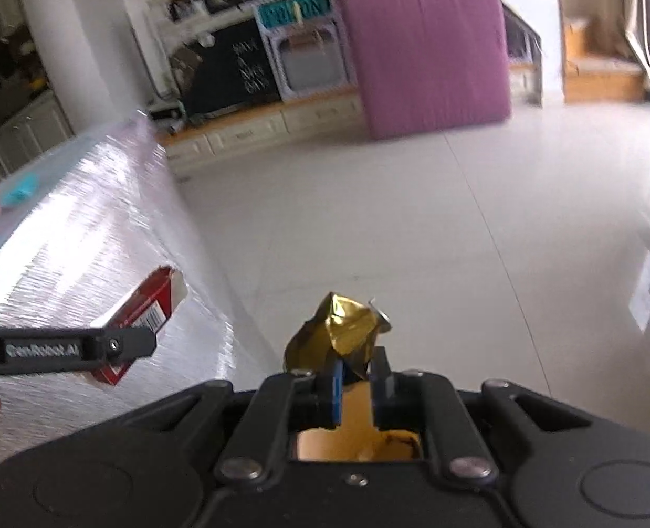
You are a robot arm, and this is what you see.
farther target (the point at <607, 40>, the red pack @ <150, 304>): The point at <607, 40>
closest to lens, the point at <400, 27> or the point at <182, 231>: The point at <182, 231>
camera-to-point at <222, 209> distance: 1.82 m
depth at the point at <107, 49>: 1.89 m
the point at <291, 94> distance from viewpoint: 1.95 m
